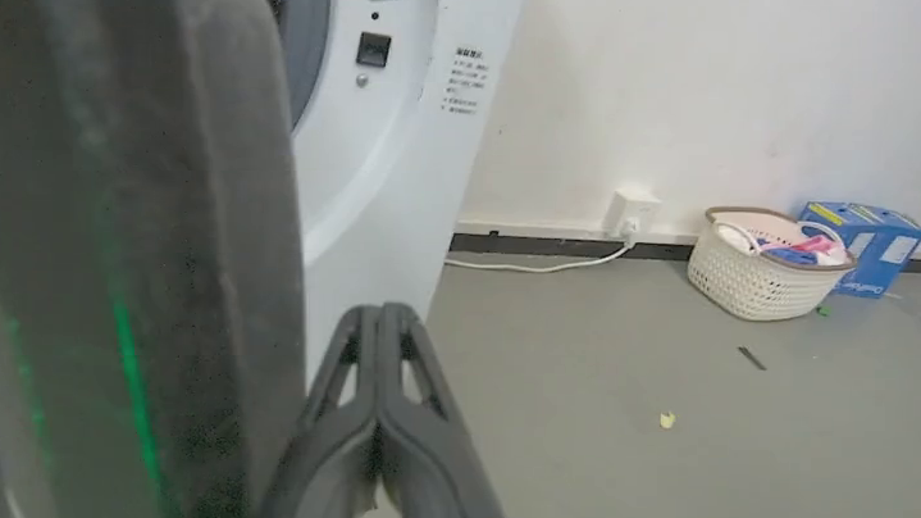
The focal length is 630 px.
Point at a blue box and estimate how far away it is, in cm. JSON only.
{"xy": [862, 240], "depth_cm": 138.7}
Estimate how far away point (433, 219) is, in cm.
51.4
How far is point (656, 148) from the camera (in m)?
1.24
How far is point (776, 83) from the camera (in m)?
1.21
